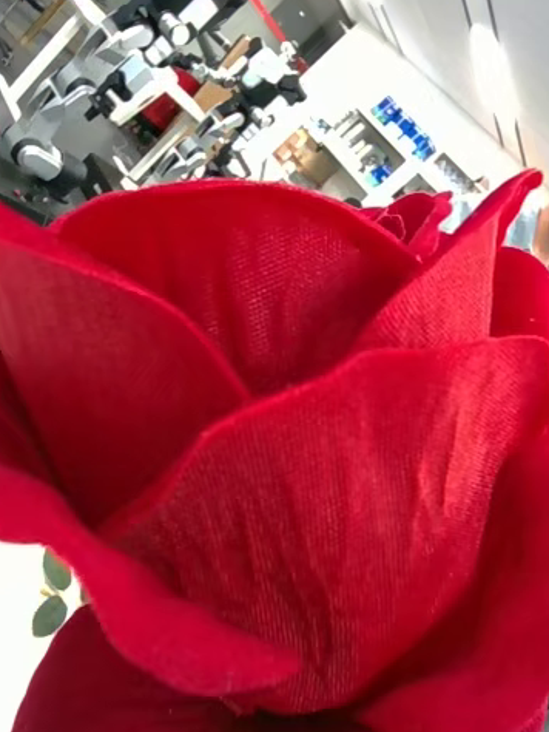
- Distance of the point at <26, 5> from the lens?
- Approximately 4.42 m.
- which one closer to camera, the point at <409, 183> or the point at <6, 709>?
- The point at <6, 709>.
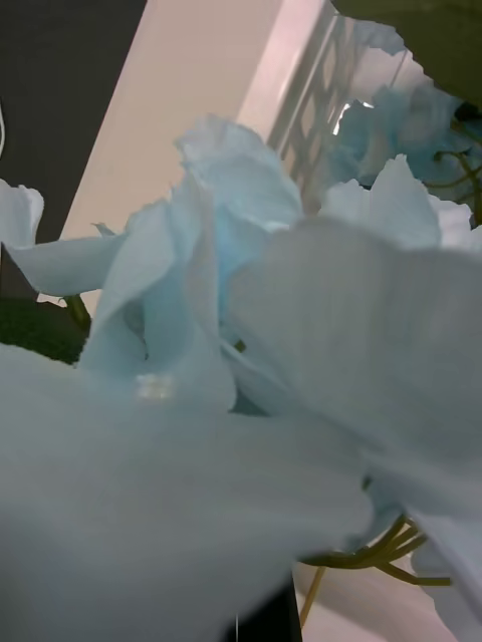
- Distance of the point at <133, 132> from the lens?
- Approximately 0.29 m.
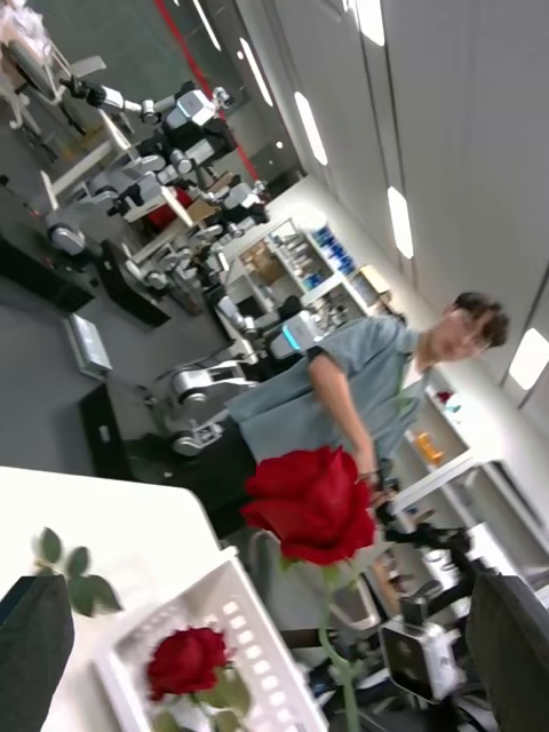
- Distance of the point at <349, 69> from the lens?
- Approximately 4.29 m.
